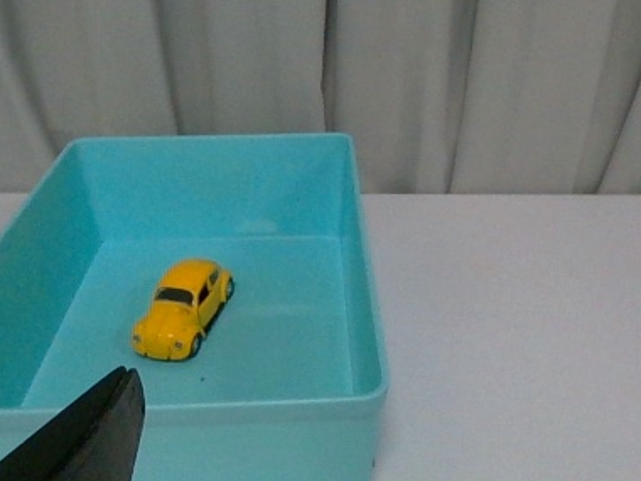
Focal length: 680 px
The depth of the toy seen at <183, 306> is 46.1 centimetres.
The distance between the lens and the spot at pixel <93, 140> is 56.3 centimetres.
The direct distance between the toy seen at <183, 306> and the spot at pixel <412, 417> works out to 17.0 centimetres.
The picture puts the spot at pixel <425, 375> at a depth of 46.5 centimetres.
The spot at pixel <93, 140> lies at a distance from the spot at pixel <12, 478> of about 52.2 centimetres.
The distance between the lens and the spot at pixel <412, 417> is 43.4 centimetres.
From the lens, the spot at pixel <12, 478> is about 7.6 centimetres away.
